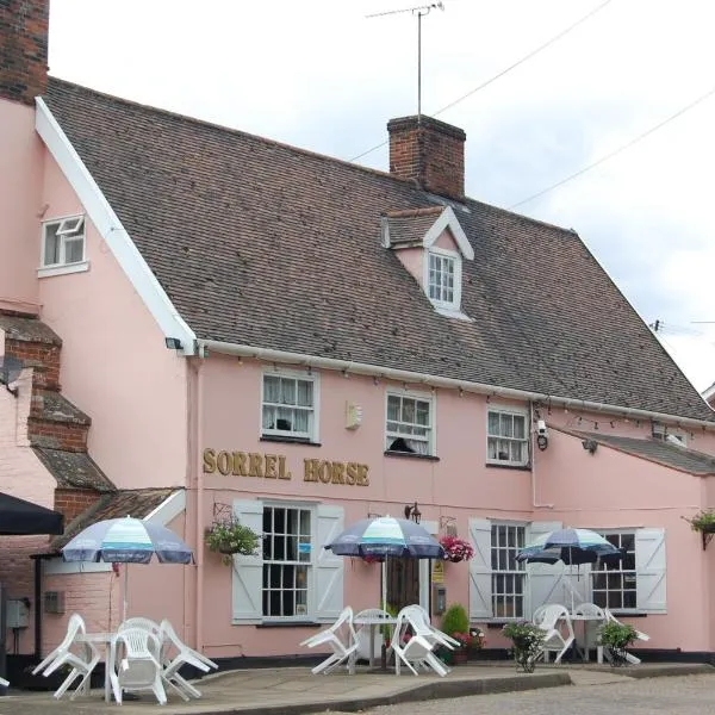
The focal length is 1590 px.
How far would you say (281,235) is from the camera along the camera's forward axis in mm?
25219

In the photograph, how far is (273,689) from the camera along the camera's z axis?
19500 millimetres

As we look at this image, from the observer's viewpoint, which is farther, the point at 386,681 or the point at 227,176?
the point at 227,176

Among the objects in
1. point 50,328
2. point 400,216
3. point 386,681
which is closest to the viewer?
point 386,681

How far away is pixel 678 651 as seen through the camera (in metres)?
25.1

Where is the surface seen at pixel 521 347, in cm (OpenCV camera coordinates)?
(289, -18, 2803)

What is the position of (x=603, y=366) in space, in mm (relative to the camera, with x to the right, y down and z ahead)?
(4609, 167, 29797)

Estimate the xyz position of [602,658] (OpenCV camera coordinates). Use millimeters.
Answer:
(3735, 4590, 24266)

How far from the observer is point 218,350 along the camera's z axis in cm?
2166

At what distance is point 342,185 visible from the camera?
28.4m

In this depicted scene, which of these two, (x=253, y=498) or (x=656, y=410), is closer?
(x=253, y=498)

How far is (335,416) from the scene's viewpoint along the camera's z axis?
76.8ft

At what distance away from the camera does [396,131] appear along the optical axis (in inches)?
1241

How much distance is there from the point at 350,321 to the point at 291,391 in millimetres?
1986

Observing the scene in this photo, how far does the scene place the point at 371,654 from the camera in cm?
2158

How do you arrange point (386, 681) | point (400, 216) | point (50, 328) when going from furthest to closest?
1. point (400, 216)
2. point (50, 328)
3. point (386, 681)

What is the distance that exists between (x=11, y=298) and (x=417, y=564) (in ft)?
24.5

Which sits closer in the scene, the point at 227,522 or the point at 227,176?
the point at 227,522

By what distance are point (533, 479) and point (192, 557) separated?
9.17 metres

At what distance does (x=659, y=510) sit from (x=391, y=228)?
21.9 feet

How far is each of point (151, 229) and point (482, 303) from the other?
7762 mm

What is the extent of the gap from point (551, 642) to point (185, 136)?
32.7 feet

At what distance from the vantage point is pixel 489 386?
84.8 feet
